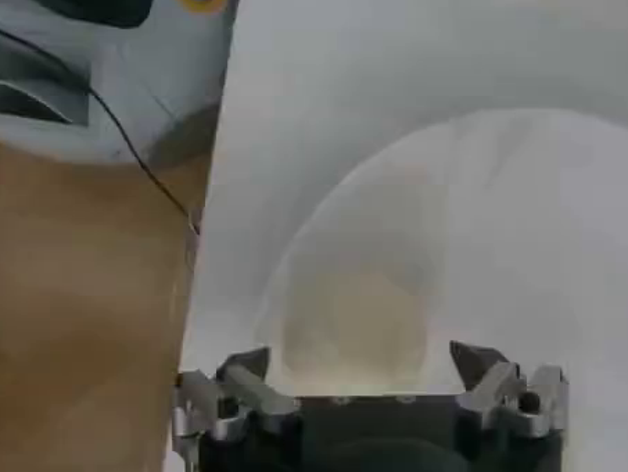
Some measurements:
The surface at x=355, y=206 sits 0.24 meters from the camera.
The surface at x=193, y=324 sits 0.27 meters from the camera.
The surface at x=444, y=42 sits 0.26 meters from the camera.
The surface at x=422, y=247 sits 0.26 meters from the camera.
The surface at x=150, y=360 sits 1.01 meters from the camera.
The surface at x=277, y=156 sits 0.27 meters from the camera.
